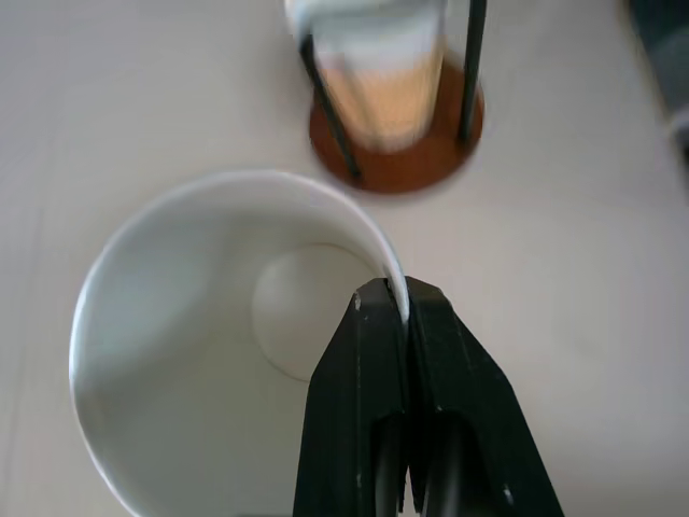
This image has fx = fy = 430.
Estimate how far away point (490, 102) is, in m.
0.246
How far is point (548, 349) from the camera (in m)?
0.209
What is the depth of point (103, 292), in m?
0.089
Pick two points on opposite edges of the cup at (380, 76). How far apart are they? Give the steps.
Actual span ≈ 5.6 cm
Opposite edges: (321, 79), (440, 75)
Span in pixels = √((440 − 321)² + (79 − 75)²) = 119 px
